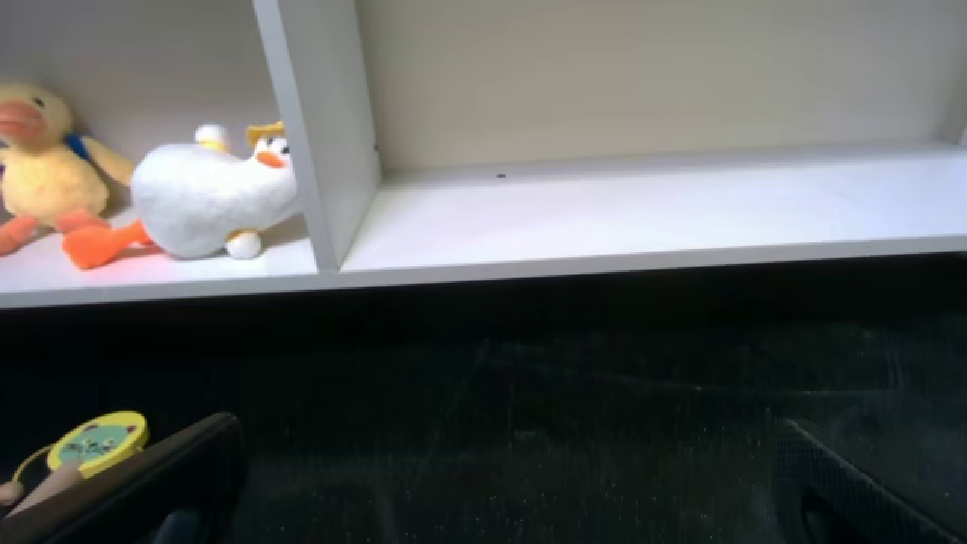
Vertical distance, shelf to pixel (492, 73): 8 cm
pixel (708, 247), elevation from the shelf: 0 cm
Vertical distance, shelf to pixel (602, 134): 2 cm
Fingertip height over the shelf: 7 cm
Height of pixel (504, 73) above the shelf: 8 cm
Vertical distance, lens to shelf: 15 cm
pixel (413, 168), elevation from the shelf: 0 cm
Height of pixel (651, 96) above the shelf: 5 cm
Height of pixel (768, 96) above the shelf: 5 cm
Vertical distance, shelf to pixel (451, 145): 2 cm
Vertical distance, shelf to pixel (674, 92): 6 cm
